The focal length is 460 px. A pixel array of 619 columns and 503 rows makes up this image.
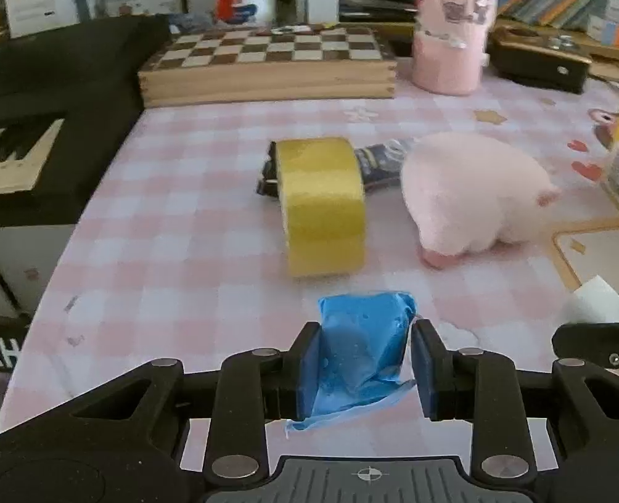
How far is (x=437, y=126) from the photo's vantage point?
441mm

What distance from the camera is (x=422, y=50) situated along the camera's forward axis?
48.2 centimetres

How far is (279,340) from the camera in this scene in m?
0.263

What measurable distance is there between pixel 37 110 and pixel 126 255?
279 millimetres

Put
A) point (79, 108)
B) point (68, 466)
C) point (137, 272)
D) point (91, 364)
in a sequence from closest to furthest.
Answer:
point (68, 466) < point (91, 364) < point (137, 272) < point (79, 108)

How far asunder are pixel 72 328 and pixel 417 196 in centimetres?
24.0

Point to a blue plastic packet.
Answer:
(364,351)

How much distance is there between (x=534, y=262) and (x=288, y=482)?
0.287 metres

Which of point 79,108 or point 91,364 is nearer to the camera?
point 91,364

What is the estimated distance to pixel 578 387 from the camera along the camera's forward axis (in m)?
0.075

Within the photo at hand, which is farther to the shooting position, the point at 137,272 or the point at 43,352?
the point at 137,272

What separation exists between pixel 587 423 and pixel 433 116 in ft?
1.430

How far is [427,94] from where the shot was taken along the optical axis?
1.640 feet

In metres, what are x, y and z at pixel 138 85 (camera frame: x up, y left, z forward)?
(0.188, 0.205, 0.490)

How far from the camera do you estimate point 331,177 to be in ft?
0.804

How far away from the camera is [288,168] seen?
0.246m

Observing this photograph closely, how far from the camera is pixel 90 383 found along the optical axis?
242 mm

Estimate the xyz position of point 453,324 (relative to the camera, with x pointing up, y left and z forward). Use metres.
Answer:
(-0.045, -0.085, 0.264)
